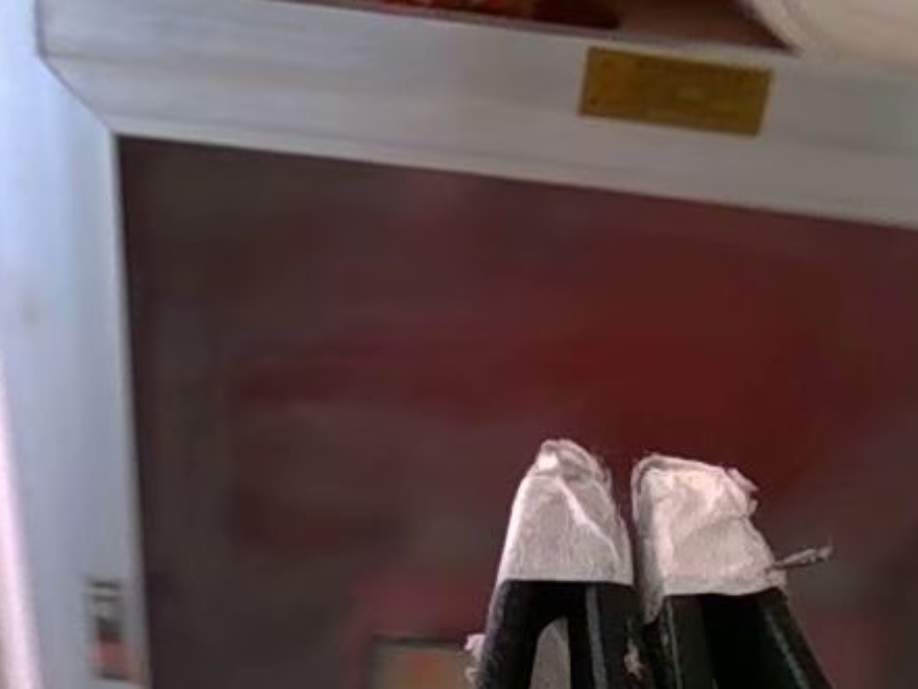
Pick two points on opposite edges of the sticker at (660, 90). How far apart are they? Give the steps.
Real size ≈ 8.7 cm
Endpoints: (586, 80), (764, 104)
Size in pixels = sqrt((764 - 586)^2 + (104 - 80)^2) = 180 px
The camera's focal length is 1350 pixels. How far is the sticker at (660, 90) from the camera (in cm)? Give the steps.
Depth = focal length * real size / size in pixels = 1350 * 8.7 / 180 = 65.2 cm
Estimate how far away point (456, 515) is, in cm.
81.4
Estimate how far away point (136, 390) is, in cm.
76.4
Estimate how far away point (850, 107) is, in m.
0.65
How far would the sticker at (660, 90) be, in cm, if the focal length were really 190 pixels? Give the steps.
Depth = focal length * real size / size in pixels = 190 * 8.7 / 180 = 9.2 cm
